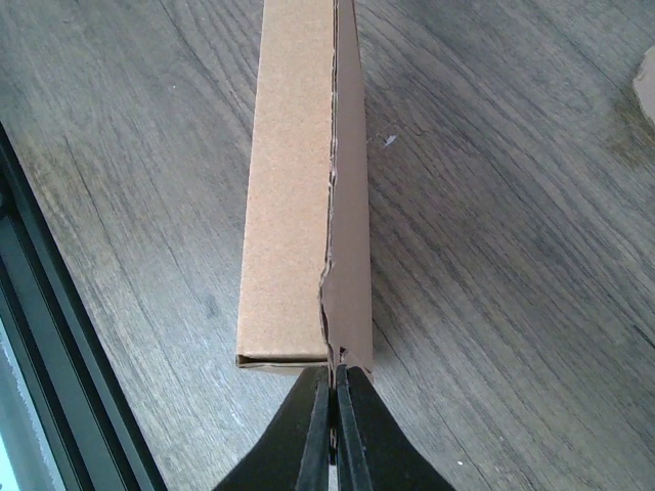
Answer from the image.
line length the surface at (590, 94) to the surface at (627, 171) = 5.8 cm
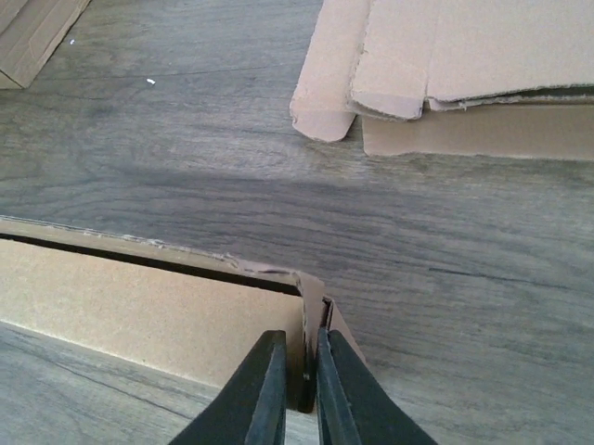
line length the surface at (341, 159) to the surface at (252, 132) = 8.7 cm
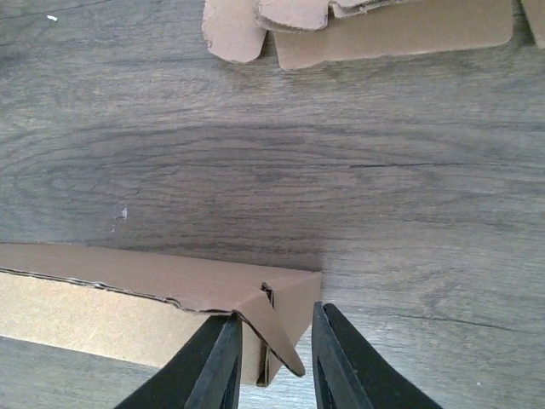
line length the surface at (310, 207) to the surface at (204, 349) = 18.6 cm
